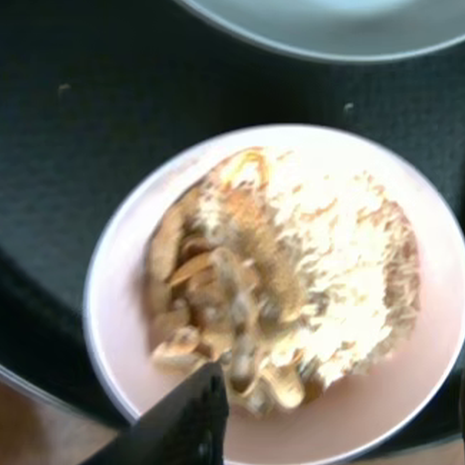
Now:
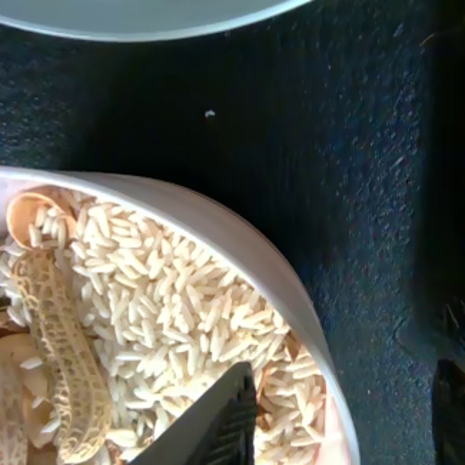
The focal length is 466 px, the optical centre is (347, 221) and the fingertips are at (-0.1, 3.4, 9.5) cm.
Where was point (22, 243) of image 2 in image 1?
[223, 186]
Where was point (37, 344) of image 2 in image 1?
[245, 253]
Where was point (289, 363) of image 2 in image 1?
[403, 264]
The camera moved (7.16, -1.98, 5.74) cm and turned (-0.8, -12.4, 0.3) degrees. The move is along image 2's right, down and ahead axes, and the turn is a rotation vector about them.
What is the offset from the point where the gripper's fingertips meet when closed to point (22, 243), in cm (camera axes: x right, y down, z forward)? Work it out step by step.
Match in image 1: (223, 186)
Lens distortion: small
Without the rotation = (223, 186) rotated by (0.8, 12.4, -0.3) degrees = (326, 181)
Parallax in x = 326 - 22 = 304 px
Pixels from centre = 326 - 347 = -21 px
Depth = (focal length × move right - pixels from centre × move ahead) / parallax = (466 × 7.16 - (-21) × 5.74) / 304 = (3336.56 - (-120.54)) / 304 = 3457.1 / 304 = 11.4 cm
Right of the camera ≈ -8.1 cm
Down from the camera ≈ 0.6 cm
Offset = (right, down, depth) - fingertips = (-8.1, 0.6, 11.4) - (-0.1, 3.4, 9.5) = (-8.0, -2.8, 1.9) cm
If I closed now, would that point be between the fingertips? no
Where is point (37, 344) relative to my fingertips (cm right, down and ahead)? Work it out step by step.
Match in image 1: (245, 253)
Lens distortion: small
Without the rotation = (245, 253) rotated by (0.8, 12.4, -0.3) degrees = (348, 246)
Parallax in x = 348 - 37 = 311 px
Pixels from centre = 348 - 347 = 1 px
Depth = (focal length × move right - pixels from centre × move ahead) / parallax = (466 × 7.16 - 1 × 5.74) / 311 = (3336.56 - 5.74) / 311 = 3330.82 / 311 = 10.7 cm
Right of the camera = (x - centre x) × depth / focal length = (37 - 347) × 10.7 / 466 = -7.1 cm
Down from the camera = (y - centre y) × depth / focal length = (344 - 221) × 10.7 / 466 = 2.8 cm
Offset = (right, down, depth) - fingertips = (-7.1, 2.8, 10.7) - (-0.1, 3.4, 9.5) = (-7.0, -0.6, 1.2) cm
If I closed now, would that point be between the fingertips? no
